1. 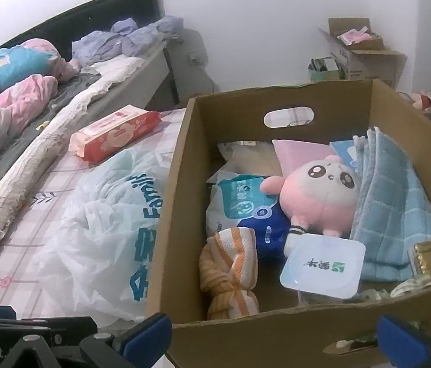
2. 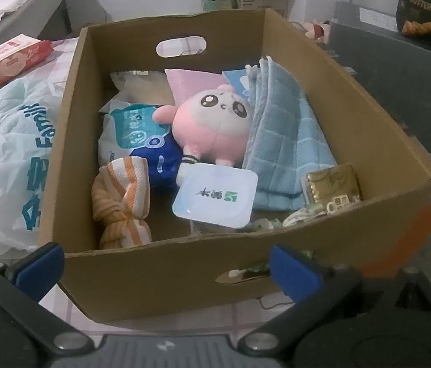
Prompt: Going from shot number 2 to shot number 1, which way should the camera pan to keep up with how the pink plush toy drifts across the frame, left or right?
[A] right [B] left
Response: A

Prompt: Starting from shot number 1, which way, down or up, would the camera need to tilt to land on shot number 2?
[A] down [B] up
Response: A

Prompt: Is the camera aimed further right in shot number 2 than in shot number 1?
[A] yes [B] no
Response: A

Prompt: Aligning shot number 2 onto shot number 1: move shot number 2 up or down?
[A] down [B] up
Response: A

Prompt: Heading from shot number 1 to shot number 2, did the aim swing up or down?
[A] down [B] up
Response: A

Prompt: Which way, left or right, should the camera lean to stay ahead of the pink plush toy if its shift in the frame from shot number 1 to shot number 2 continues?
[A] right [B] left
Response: B

